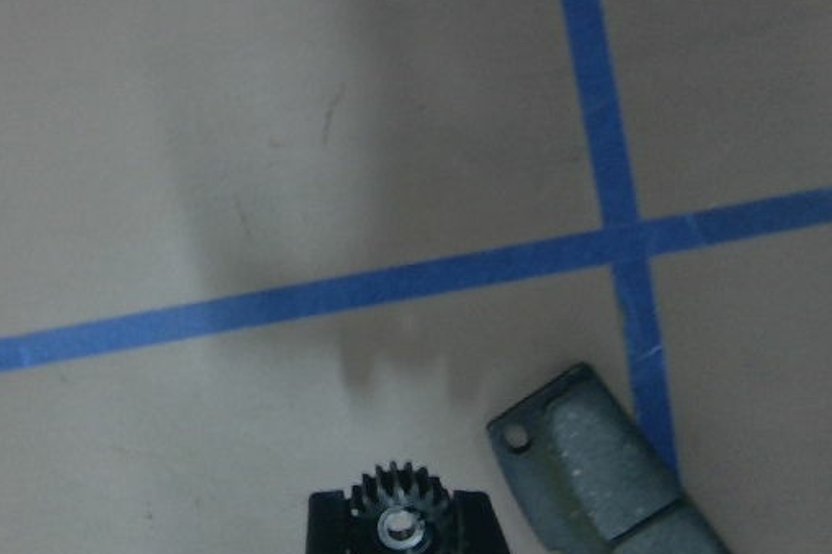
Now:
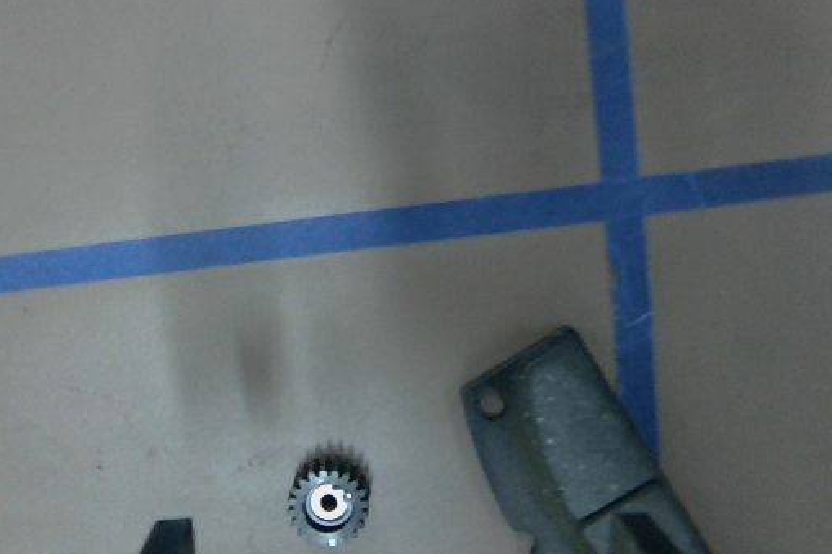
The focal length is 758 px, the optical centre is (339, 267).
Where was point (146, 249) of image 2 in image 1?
[174, 316]
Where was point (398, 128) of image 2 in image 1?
[408, 187]
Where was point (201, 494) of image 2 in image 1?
[251, 535]
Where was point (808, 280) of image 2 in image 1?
[804, 306]
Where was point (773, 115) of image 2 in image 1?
[770, 153]
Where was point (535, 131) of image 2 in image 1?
[541, 182]
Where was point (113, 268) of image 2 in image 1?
[144, 336]
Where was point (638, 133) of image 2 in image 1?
[640, 178]
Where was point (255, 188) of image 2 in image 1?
[275, 253]
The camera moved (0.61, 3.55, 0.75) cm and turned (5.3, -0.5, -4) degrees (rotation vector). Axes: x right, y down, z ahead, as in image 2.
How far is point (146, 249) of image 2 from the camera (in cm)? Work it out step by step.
Match in image 1: (174, 316)
Lens distortion: small
Without the rotation = (174, 316) rotated by (-5.3, 0.5, 4) degrees = (174, 375)
Shift in y = 375 - 249 = 126 px
Pixels from centre = 375 - 267 = 108 px
Depth = (focal length * move down - pixels from centre * move ahead) / shift = (758 * 3.55 - 108 * 0.75) / 126 = (2690.9 - 81) / 126 = 2609.9 / 126 = 20.7 cm
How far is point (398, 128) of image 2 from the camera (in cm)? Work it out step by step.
Match in image 1: (408, 187)
Lens distortion: small
Without the rotation = (408, 187) rotated by (-5.3, 0.5, 4) degrees = (417, 263)
Shift in y = 263 - 128 = 135 px
Pixels from centre = 263 - 267 = -4 px
Depth = (focal length * move down - pixels from centre * move ahead) / shift = (758 * 3.55 - (-4) * 0.75) / 135 = (2690.9 - (-3)) / 135 = 2693.9 / 135 = 20.0 cm
